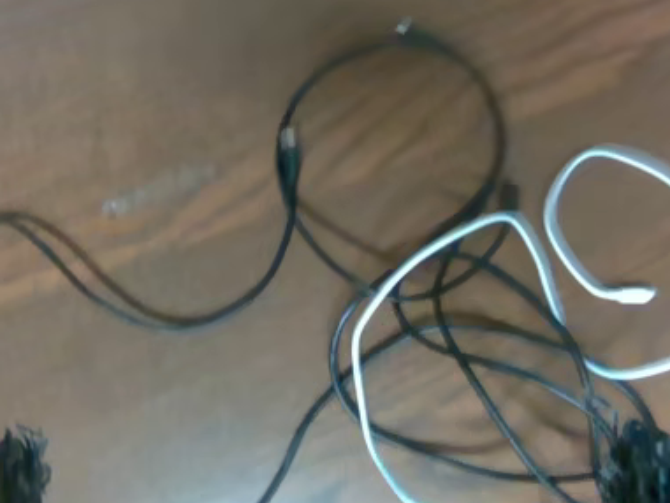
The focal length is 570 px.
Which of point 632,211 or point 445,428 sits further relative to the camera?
point 632,211

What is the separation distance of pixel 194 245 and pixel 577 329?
10.19 inches

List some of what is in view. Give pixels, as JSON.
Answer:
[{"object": "black cable", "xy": [189, 324]}]

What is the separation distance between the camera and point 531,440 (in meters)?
0.36

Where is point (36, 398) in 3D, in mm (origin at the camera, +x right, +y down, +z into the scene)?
(-200, 98, 368)

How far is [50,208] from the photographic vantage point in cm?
39.0

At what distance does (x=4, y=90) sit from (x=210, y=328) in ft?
0.76

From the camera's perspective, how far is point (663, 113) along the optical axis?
0.40 meters

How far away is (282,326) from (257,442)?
7.7cm

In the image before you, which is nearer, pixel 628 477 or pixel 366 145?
pixel 628 477

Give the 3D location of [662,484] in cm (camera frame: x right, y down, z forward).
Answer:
(4.6, 3.3, 8.1)

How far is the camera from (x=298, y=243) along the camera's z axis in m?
0.39

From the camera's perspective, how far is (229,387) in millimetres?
369

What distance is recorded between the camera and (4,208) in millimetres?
390

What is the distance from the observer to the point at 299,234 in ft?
1.27

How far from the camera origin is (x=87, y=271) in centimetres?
38.2

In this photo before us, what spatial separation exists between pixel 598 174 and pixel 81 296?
359 millimetres
